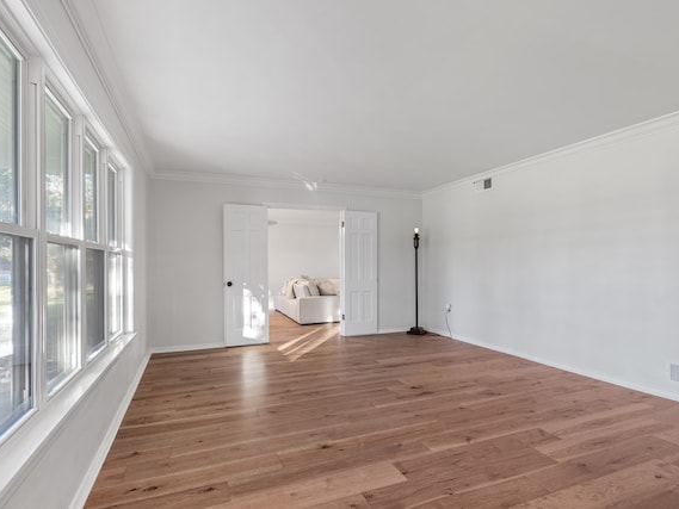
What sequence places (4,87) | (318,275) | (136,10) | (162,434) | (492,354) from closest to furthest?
(4,87)
(136,10)
(162,434)
(492,354)
(318,275)

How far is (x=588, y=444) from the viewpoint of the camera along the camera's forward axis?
2448mm

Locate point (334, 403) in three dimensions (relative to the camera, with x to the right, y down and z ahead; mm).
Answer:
(-39, 1285, 3206)

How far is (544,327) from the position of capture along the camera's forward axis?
4.35 metres

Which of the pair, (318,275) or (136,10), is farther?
(318,275)

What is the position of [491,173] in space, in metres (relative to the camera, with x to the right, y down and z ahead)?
(2.10, -1.12, 5.10)

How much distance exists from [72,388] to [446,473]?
6.87ft

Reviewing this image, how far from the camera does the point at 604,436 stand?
2.54 metres

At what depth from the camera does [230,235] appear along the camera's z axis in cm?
535

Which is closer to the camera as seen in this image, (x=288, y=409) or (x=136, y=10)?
(x=136, y=10)

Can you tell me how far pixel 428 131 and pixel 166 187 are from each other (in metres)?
3.60

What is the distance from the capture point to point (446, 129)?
3.53 m

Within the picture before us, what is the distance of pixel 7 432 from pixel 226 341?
4.04 meters

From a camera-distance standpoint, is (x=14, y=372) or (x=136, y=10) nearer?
(x=14, y=372)

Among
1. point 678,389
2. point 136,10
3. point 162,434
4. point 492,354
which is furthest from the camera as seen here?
point 492,354

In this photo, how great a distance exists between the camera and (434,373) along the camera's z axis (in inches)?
158

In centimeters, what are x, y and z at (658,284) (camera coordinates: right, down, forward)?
(288, 27, 331)

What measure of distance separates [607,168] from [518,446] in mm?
2925

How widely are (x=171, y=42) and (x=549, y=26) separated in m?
2.11

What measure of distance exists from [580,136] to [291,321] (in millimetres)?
5904

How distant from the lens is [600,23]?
6.46 ft

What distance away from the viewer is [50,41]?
1.53m

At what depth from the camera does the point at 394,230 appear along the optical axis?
643 centimetres
